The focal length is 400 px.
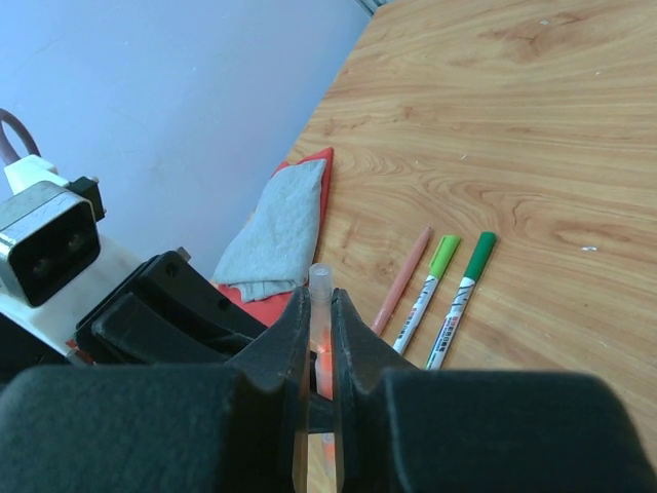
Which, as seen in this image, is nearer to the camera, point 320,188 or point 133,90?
point 320,188

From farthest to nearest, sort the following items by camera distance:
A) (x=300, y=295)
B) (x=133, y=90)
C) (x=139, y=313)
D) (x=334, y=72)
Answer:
(x=334, y=72)
(x=133, y=90)
(x=139, y=313)
(x=300, y=295)

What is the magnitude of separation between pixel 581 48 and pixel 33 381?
1.467 ft

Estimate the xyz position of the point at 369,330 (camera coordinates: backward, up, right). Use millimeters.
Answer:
(-102, -22, 11)

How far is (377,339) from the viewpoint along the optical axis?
0.096 m

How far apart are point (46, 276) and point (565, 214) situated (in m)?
0.324

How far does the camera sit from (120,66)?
646mm

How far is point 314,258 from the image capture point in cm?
52.0

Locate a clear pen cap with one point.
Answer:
(320, 279)

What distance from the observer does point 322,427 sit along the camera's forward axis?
18.7 centimetres

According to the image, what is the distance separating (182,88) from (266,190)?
0.253 metres

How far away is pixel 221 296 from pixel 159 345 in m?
0.039

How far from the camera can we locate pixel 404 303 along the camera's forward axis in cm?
36.8

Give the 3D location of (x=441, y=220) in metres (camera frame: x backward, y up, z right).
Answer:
(-0.382, 0.023, 0.111)

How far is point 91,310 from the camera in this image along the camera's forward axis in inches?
7.42

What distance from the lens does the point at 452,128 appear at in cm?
43.3

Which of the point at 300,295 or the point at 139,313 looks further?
the point at 139,313

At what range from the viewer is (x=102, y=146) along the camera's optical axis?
66.5cm
